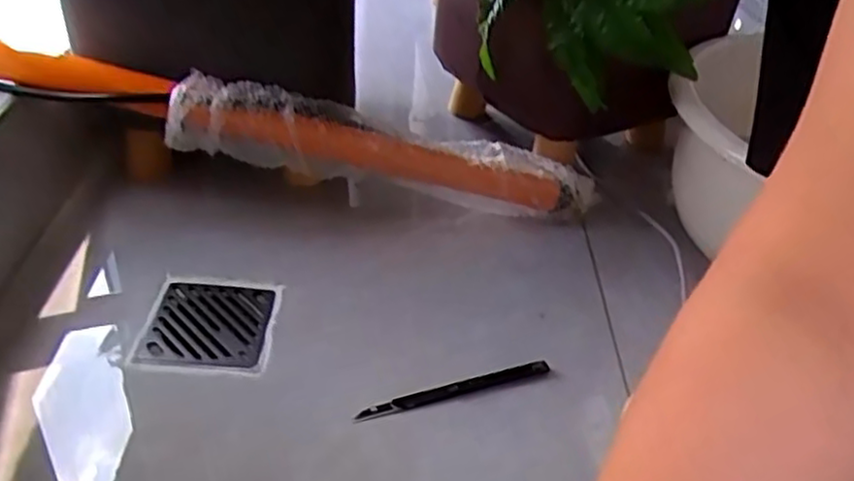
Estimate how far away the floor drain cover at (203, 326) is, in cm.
59.7
